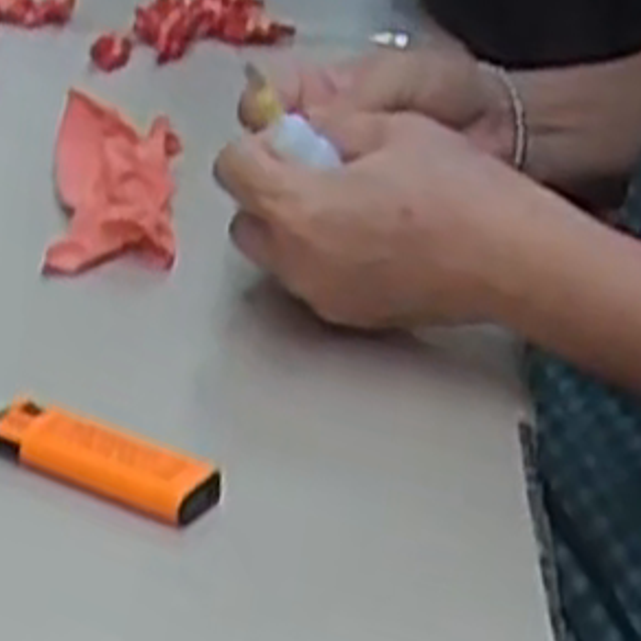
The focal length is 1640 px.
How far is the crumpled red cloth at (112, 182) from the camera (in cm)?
71.6
